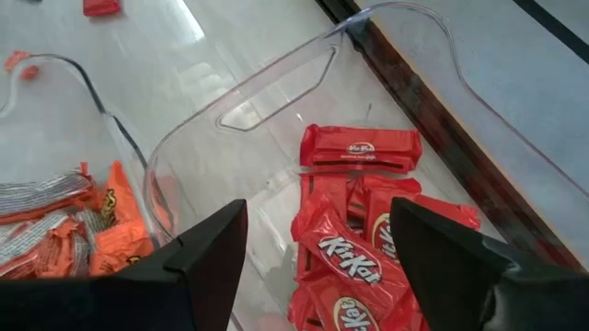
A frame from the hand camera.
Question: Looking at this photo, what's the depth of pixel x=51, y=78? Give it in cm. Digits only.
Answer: 28.6

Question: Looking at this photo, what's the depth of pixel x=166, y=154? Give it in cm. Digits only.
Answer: 25.1

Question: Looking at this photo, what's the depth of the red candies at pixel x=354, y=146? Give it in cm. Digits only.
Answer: 21.1

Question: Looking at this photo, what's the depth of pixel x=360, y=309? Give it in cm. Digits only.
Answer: 17.2

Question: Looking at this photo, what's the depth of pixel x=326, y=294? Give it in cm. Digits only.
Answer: 17.9

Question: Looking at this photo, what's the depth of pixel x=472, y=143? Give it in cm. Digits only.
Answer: 21.8

